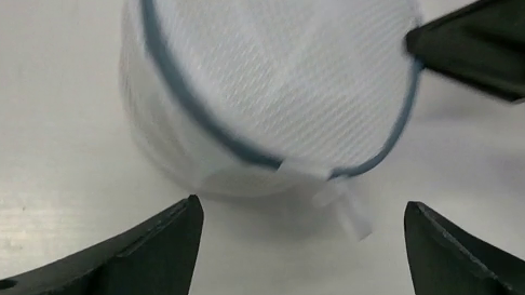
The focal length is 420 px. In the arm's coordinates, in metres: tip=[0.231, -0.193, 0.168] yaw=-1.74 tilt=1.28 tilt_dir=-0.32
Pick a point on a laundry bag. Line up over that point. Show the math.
Laundry bag: pixel (272, 48)
Spot straight below the gripper: (201, 258)
Gap right in the image ~ -0.009 m (as if seen from straight overhead; perspective puts the point's pixel right of the landing spot)
Gap up in the image ~ 0.075 m
Image right, in the arm's axes = (cos(yaw), sin(yaw)) = (cos(-1.74), sin(-1.74)) = (-0.168, -0.986)
Image up, in the arm's axes = (-sin(yaw), cos(yaw)) = (0.986, -0.168)
Move = gap right * image right + gap up * image up = -0.009 * (-0.168, -0.986) + 0.075 * (0.986, -0.168) = (0.075, -0.004) m
Target = tip + move = (0.231, -0.193) + (0.075, -0.004) = (0.306, -0.197) m
Length of the move = sqrt(0.075**2 + (-0.004)**2) = 0.075 m
Lined up before moving (within 0.02 m)? 0.075 >= 0.02, so no
